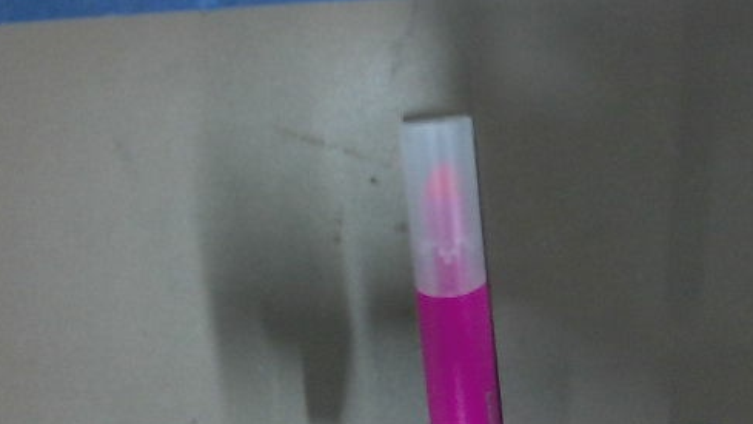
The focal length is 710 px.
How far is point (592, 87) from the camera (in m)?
0.15
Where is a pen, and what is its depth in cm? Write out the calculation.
Pixel: (459, 412)
Opposite edges: (421, 345), (493, 338)
Apparent size = √((493 − 421)² + (345 − 338)²) = 72 px
Actual size ≈ 1.6 cm
Distance = focal length × actual size / apparent size = 710 × 1.6 / 72 = 15.8 cm
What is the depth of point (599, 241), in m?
0.15
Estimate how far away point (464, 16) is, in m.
0.15
